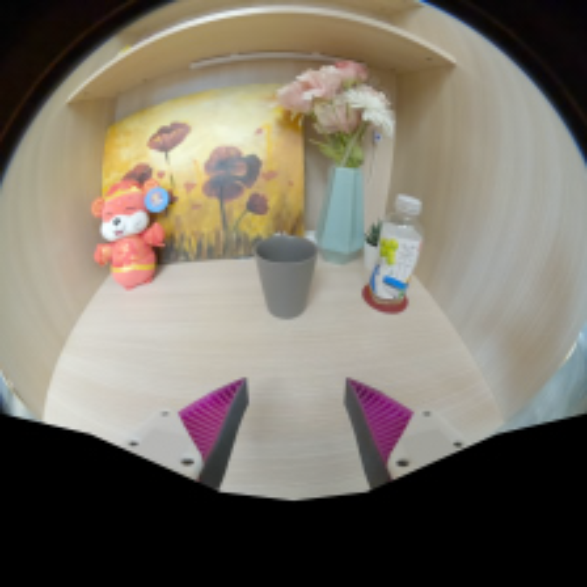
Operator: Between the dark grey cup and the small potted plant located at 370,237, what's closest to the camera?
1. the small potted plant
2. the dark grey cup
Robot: 2
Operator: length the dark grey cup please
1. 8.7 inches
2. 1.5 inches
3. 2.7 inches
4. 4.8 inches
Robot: 4
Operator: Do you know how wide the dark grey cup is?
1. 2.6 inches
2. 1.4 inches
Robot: 1
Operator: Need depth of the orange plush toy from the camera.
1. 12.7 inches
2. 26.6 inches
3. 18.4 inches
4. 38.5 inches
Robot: 1
